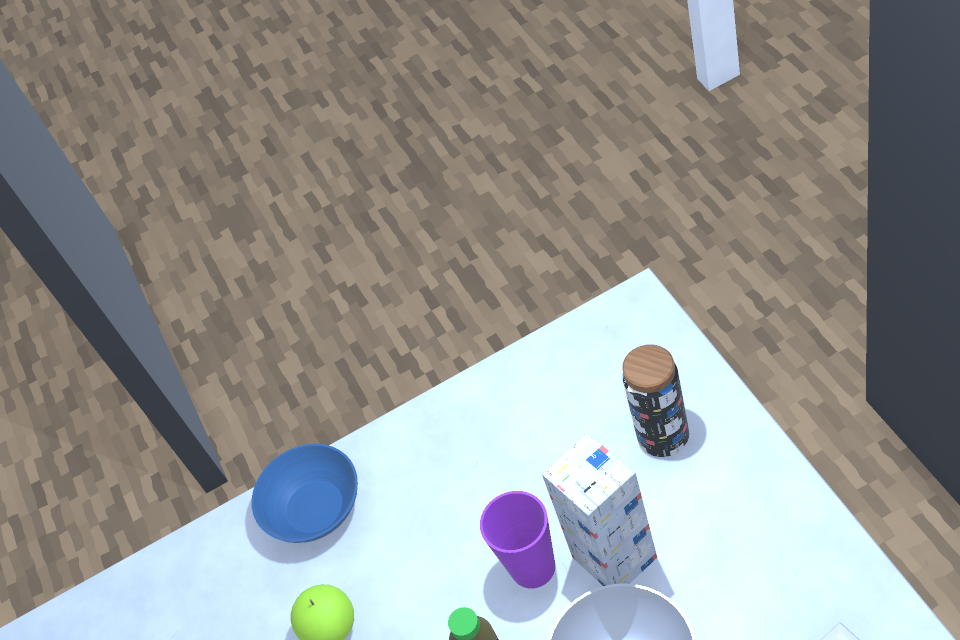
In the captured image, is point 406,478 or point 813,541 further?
point 406,478

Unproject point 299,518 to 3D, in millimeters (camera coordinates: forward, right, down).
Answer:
(1598, -214, 235)

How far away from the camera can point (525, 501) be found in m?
1.439

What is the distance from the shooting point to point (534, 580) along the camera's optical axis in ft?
4.799

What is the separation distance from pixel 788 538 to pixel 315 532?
0.540 m

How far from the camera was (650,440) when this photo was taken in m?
1.513

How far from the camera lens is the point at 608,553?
4.542 ft

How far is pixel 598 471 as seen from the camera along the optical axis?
1335 millimetres

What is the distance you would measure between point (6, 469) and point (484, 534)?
1474 millimetres

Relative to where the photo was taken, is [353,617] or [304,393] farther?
[304,393]

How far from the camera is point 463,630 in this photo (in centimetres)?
133.2

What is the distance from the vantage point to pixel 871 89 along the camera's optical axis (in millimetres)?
1682

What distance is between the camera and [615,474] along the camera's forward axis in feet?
4.358

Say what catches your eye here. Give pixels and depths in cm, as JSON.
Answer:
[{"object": "cup", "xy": [517, 530], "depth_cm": 148.1}, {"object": "bowl", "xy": [305, 493], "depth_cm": 161.7}]

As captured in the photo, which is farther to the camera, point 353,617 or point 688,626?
point 353,617

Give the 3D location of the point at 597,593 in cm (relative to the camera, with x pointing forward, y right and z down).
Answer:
(140.6, 12.2, 28.5)

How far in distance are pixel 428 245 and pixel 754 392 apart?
2.394 feet

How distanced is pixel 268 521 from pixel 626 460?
1.391 feet
